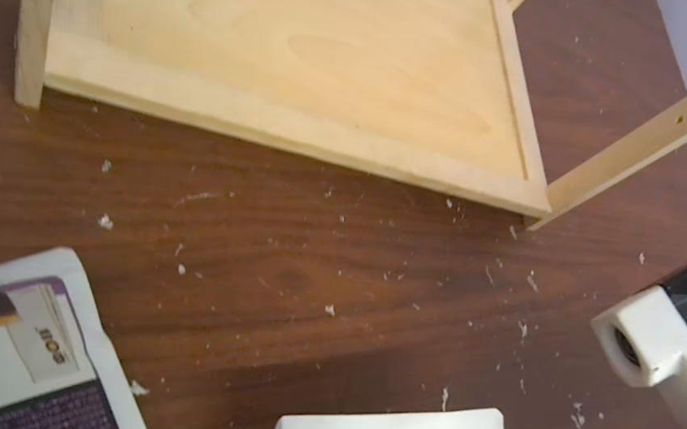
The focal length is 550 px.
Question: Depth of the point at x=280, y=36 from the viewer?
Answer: About 29.7 centimeters.

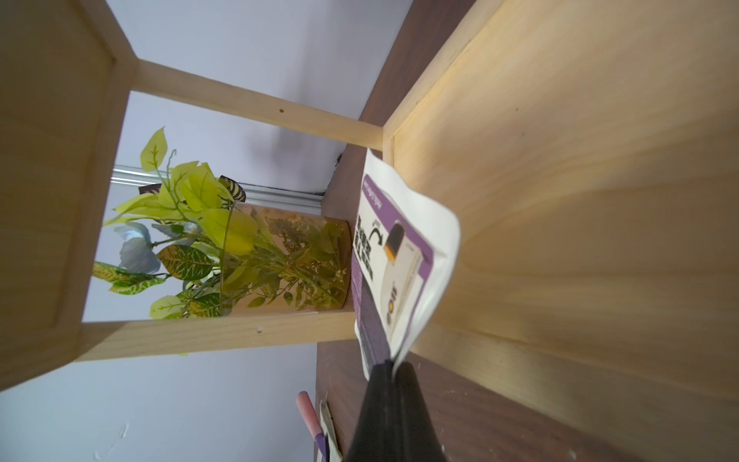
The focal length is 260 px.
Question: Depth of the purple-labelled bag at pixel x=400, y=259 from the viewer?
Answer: About 8.4 centimeters.

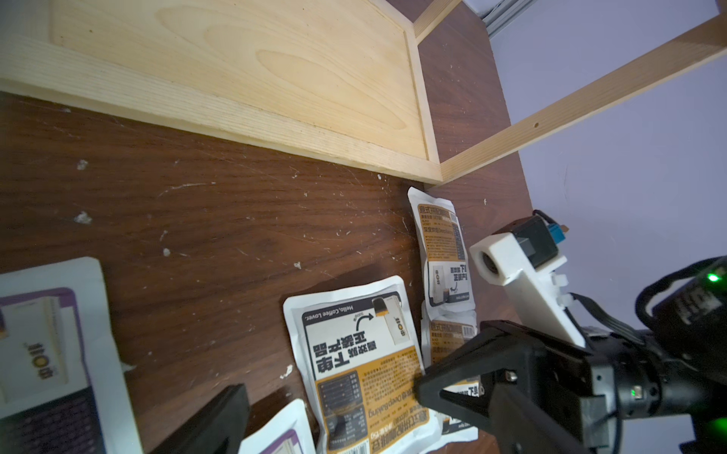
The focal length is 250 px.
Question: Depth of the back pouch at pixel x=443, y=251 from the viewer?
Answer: About 25.5 centimeters.

